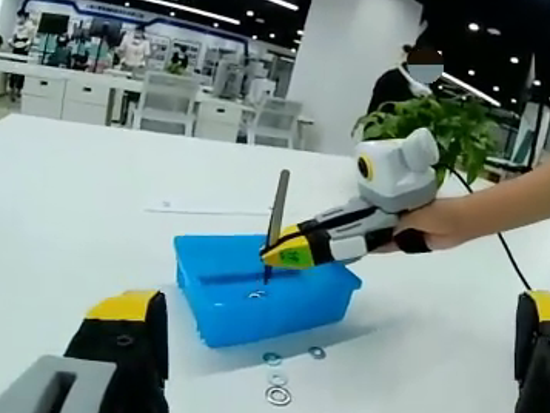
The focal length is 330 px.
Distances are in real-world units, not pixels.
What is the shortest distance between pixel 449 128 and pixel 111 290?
768 mm

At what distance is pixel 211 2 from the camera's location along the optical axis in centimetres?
498.9

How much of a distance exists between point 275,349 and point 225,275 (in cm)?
11.9

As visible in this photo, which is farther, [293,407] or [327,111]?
[327,111]

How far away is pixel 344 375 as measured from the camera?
10.18 inches

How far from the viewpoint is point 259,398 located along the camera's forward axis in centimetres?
22.3

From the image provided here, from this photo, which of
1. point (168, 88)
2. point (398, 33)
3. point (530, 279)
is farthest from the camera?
point (398, 33)

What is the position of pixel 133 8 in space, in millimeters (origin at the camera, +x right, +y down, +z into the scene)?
(-2734, -3301, 4634)

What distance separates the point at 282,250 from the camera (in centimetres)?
30.6

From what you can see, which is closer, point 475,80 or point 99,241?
point 99,241

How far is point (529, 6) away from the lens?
92.46 inches

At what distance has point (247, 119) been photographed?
10.099ft

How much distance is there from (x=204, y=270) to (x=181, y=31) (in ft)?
19.251

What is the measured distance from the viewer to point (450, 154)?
712 mm

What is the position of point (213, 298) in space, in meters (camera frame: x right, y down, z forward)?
(-0.067, 0.097, 0.331)

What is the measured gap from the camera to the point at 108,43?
4384 millimetres

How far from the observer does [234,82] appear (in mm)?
3446

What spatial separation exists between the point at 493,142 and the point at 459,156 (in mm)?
109

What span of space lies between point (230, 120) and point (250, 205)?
230.0 cm

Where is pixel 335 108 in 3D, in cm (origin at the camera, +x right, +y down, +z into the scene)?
(62.1, -102.6, 326.3)

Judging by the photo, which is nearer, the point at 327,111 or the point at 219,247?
the point at 219,247

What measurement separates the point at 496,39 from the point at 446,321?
497.3 cm

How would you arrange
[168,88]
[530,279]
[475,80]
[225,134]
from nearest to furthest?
[530,279], [168,88], [225,134], [475,80]
